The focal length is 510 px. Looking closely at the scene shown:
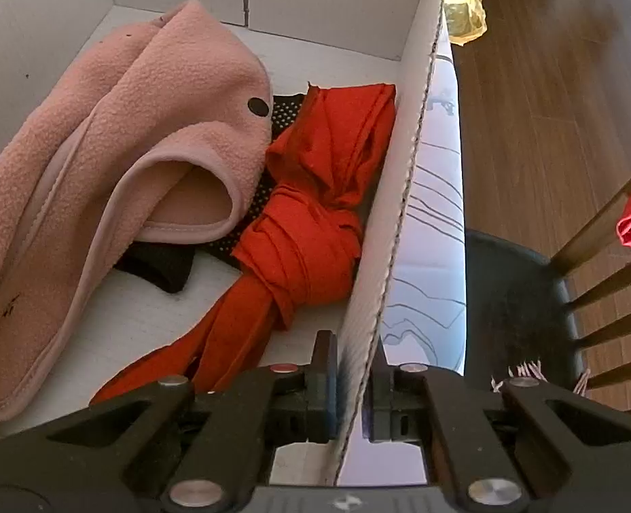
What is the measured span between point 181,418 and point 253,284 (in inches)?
5.89

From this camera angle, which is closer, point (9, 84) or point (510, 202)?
point (9, 84)

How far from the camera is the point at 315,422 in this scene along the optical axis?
0.294ft

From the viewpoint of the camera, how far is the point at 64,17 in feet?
0.867

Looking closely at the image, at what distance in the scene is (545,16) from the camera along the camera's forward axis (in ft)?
5.771

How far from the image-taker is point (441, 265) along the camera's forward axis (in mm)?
241

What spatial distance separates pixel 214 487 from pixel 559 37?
6.991 ft

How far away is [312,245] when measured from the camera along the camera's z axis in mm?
230

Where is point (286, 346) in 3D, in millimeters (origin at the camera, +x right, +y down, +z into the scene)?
(-14, 44, 240)

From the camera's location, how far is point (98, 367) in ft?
0.750

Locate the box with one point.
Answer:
[405,177]

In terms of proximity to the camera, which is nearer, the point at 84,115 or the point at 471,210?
the point at 84,115

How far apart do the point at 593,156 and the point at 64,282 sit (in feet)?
5.437

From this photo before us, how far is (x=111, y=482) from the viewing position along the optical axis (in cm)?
5.8

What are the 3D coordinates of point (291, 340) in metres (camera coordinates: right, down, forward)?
(-0.012, 0.041, 0.241)

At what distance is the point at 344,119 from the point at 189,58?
8.6 cm

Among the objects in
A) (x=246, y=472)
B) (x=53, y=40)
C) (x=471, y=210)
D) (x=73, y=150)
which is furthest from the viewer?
(x=471, y=210)

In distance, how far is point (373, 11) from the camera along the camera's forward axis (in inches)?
11.14
